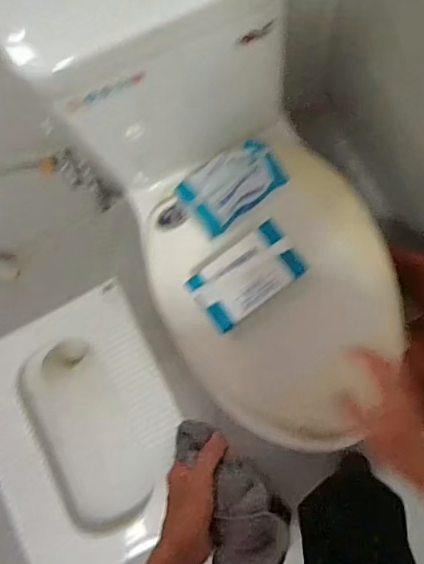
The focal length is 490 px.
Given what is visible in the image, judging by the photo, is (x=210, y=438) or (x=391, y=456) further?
(x=210, y=438)

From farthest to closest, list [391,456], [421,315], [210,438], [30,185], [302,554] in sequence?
[30,185] → [421,315] → [302,554] → [210,438] → [391,456]

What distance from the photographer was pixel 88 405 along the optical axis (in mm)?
1223

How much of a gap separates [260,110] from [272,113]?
21mm

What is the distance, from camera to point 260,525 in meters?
0.505

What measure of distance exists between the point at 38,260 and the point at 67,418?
384 millimetres

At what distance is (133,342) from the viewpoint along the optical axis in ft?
3.975

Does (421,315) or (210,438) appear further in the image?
(421,315)

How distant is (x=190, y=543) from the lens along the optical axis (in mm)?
473

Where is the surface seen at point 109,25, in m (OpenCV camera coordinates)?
(-0.124, -0.314, 0.580)

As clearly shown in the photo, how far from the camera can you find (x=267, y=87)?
72.4cm

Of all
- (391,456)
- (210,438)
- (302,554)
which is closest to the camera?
(391,456)

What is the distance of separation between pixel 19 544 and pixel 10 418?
0.271 metres

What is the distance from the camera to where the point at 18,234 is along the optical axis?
118.6cm

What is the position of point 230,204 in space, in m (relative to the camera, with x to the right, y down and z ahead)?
(0.028, -0.116, 0.700)

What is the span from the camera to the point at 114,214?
1.272 meters

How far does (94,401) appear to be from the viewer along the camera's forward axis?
3.990ft

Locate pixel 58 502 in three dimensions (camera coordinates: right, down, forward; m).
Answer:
(-0.352, 0.511, 1.240)

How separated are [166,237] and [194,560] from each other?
0.433 m

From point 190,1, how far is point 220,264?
13.14 inches

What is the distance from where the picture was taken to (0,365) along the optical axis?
49.75 inches

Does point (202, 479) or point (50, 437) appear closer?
point (202, 479)

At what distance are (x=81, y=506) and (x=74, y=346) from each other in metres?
0.368
